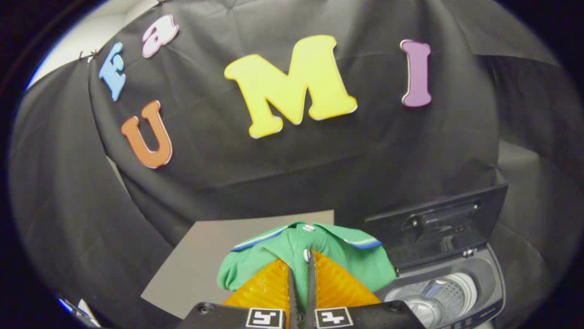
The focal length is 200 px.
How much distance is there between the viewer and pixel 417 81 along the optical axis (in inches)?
19.99

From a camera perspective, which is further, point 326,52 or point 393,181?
point 393,181

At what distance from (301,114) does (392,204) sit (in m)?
0.569

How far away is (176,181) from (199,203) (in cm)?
14.9

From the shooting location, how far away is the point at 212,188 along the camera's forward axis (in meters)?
0.746

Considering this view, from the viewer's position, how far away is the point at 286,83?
0.536 meters

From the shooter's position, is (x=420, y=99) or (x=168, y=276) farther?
(x=420, y=99)

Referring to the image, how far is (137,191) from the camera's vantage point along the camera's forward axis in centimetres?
79.8

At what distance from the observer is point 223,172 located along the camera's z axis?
0.708 metres

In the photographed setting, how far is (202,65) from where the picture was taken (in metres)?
0.518

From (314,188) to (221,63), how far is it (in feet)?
1.959

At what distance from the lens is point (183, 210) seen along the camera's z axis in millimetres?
822

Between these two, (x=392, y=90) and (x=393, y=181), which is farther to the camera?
(x=393, y=181)

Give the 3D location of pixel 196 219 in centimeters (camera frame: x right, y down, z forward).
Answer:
(-47.1, 29.8, 84.6)

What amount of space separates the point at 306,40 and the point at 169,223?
111.2 centimetres

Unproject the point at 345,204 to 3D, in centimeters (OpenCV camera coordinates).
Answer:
(21.2, 18.1, 75.5)

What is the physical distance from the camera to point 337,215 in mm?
785
